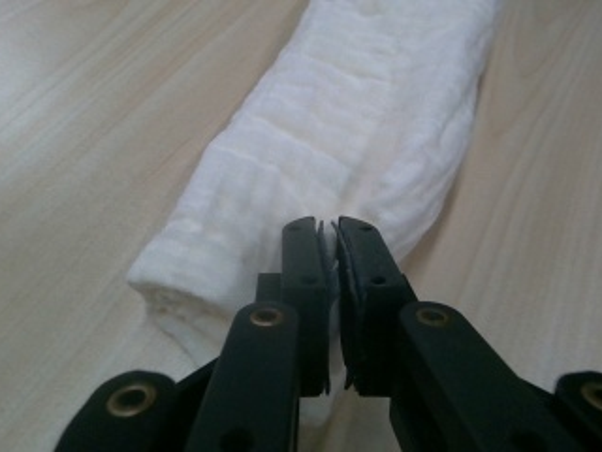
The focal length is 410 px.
Compare the depth of the spot at (162,61) and the cloth at (341,142). Which is farther?
the spot at (162,61)
Estimate how far the cloth at (341,142) lies from the spot at (158,36) in the physical scene.
0.092 meters
Work out how far the spot at (158,36) is from the camera's viewpoint.
0.164 meters
Order the spot at (190,334) and the spot at (247,80) by distance to the camera: which is closest?
the spot at (190,334)
Which of the two, the spot at (535,130) or the spot at (275,117), is further from the camera?
the spot at (535,130)
Is the spot at (275,151) out past 0.09 meters from the camera?
yes
What's the spatial distance between the spot at (275,151) and the spot at (535,130)?
0.105 meters
